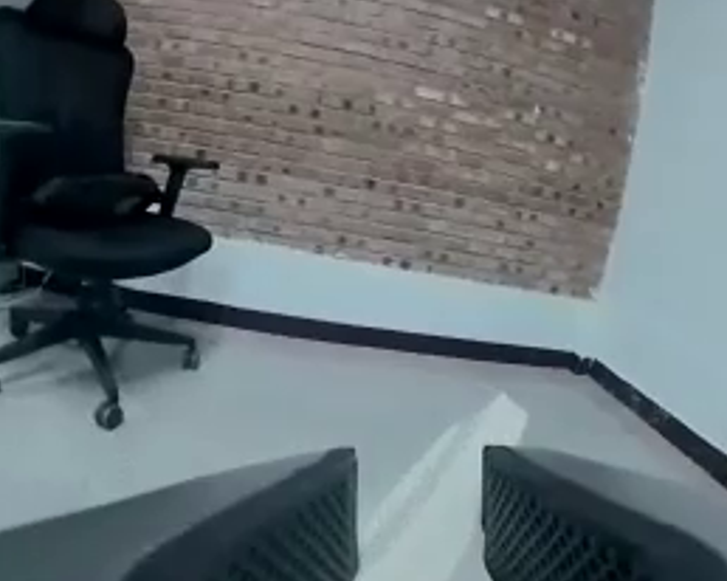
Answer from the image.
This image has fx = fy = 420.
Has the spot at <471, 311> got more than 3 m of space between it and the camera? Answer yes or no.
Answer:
No.
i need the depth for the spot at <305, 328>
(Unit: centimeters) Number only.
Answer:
177
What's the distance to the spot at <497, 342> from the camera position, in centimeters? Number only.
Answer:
188
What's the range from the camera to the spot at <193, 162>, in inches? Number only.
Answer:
49
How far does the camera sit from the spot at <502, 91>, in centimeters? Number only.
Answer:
159
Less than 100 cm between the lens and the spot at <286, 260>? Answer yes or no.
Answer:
No.
